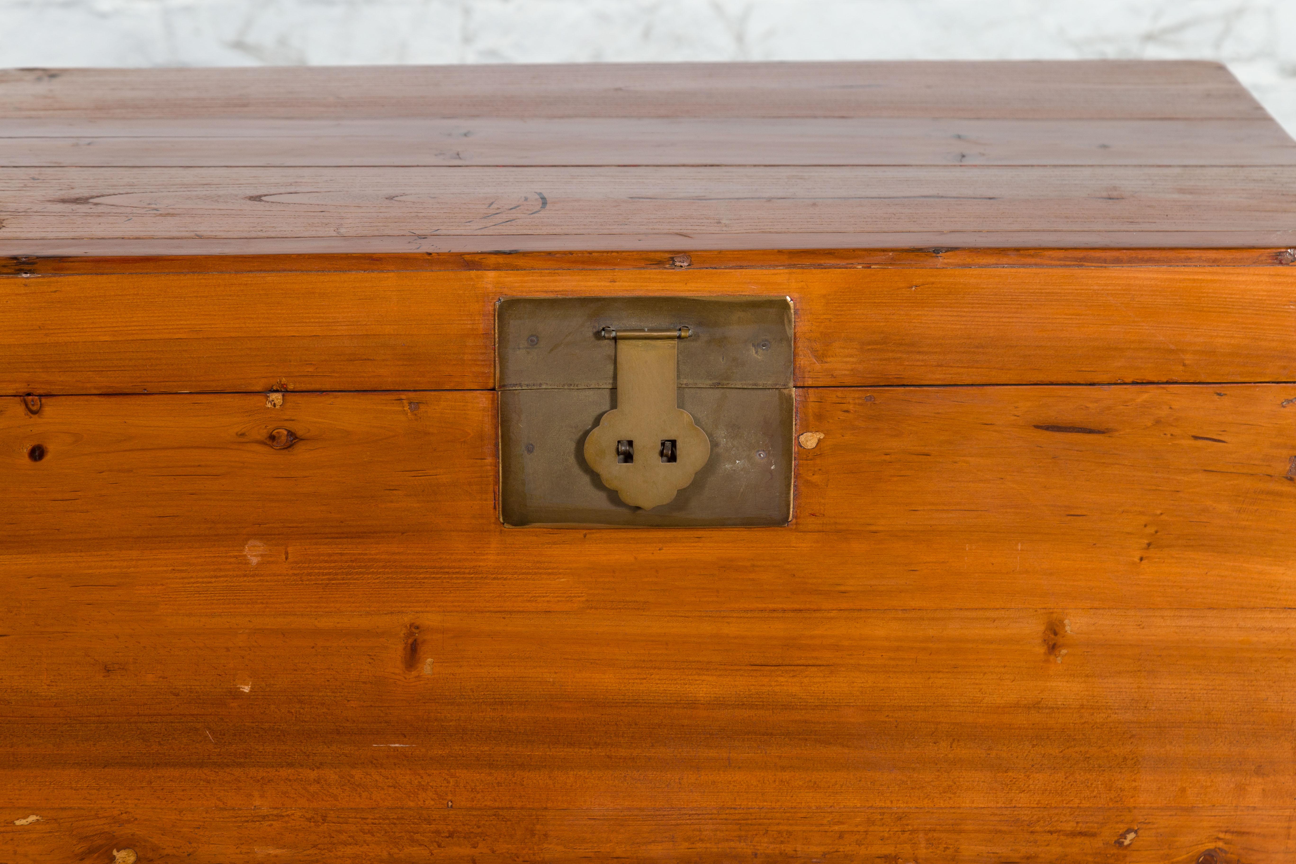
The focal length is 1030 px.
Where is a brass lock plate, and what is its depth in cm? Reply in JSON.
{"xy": [645, 411], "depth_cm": 44.0}
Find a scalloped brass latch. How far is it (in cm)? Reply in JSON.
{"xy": [647, 424], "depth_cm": 44.0}
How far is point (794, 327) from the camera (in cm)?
43.7
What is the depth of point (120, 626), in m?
0.449
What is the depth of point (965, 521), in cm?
44.6
